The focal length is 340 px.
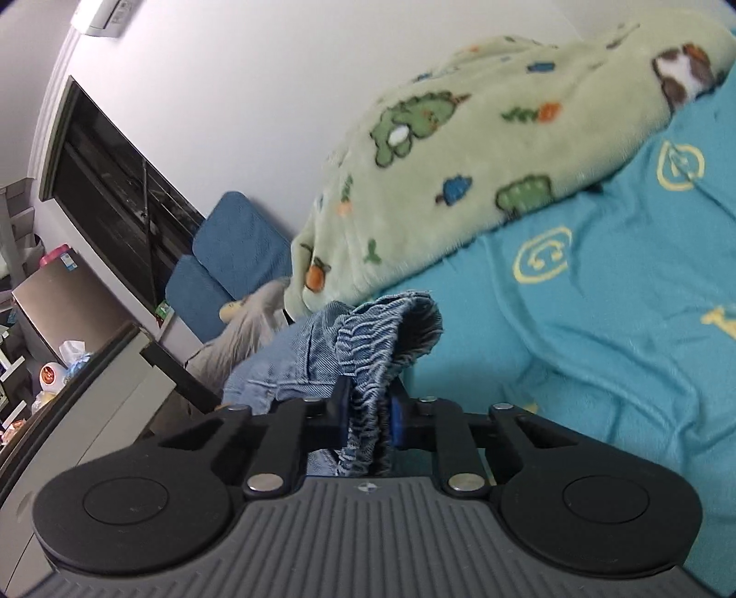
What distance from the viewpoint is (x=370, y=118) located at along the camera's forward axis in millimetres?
645

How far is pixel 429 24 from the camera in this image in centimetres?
79.0

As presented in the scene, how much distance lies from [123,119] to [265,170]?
32.20 inches

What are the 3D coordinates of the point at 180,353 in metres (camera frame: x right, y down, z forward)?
(-1.069, 0.312, 1.727)

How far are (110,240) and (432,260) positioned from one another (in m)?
1.985

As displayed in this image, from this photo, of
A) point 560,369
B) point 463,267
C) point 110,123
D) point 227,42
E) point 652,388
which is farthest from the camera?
point 110,123

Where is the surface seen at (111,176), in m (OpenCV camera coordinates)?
(-1.394, -0.658, 1.388)

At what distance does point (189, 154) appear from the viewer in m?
1.150

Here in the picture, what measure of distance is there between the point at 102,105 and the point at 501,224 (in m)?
1.778

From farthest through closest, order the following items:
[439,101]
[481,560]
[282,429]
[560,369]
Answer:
[439,101]
[560,369]
[282,429]
[481,560]

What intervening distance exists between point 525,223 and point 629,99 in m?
0.200

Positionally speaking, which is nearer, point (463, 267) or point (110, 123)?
point (463, 267)

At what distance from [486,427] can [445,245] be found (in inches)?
14.69

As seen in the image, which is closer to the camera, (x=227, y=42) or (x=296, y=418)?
(x=296, y=418)

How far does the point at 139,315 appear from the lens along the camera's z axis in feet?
5.621

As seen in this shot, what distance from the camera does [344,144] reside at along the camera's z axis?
734 mm

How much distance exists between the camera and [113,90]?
1022 mm

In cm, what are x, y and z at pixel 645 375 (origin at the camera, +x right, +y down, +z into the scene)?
(13.6, 3.8, 12.5)

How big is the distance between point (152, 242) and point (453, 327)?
171.2 cm

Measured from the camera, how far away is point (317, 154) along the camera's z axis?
107.2cm

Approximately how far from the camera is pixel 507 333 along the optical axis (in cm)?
24.4

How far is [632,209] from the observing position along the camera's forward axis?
0.754 feet
